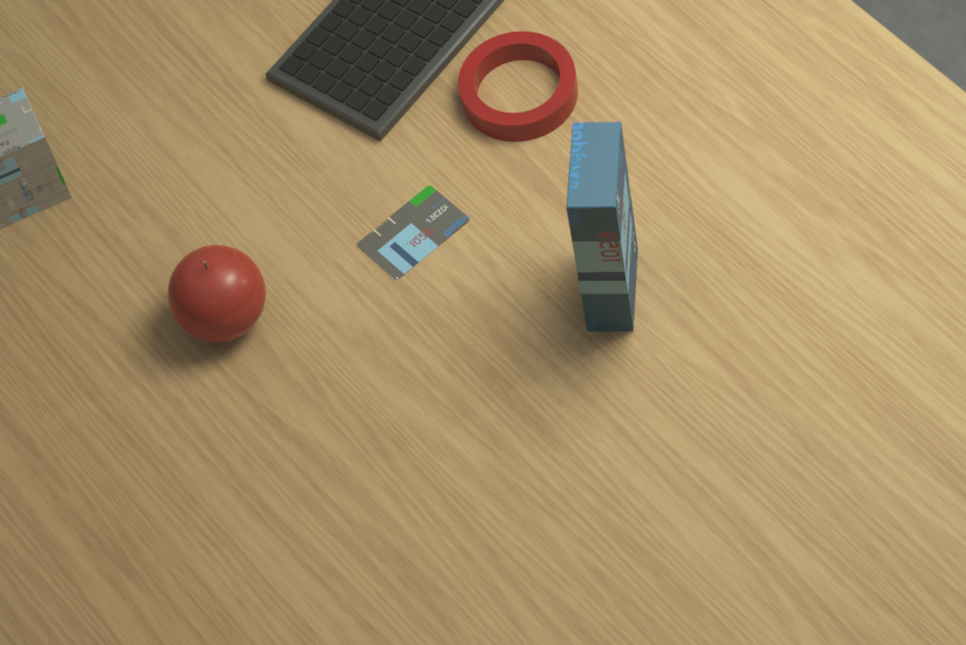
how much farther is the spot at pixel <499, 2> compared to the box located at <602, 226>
approx. 1 ft
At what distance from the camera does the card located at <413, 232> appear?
approx. 7 ft
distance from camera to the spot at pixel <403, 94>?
approx. 8 ft
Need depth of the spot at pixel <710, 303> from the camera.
approx. 7 ft
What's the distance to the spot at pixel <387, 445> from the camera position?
approx. 7 ft
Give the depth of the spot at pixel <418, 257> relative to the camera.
approx. 7 ft
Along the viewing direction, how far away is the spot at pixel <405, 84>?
approx. 8 ft
